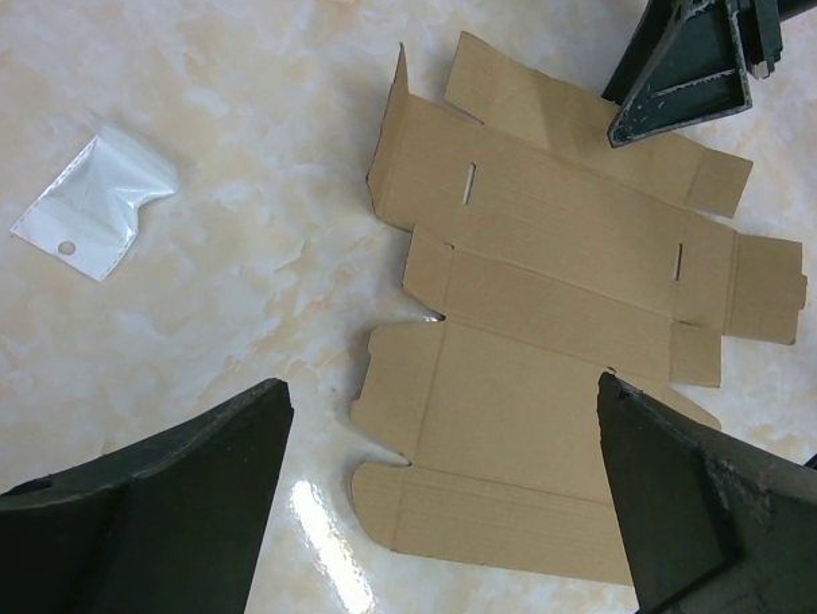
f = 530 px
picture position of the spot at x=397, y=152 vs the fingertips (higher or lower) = Higher
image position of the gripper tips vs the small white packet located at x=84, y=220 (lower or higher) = Lower
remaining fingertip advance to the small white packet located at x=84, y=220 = 13 cm
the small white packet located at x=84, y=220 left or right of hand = Left
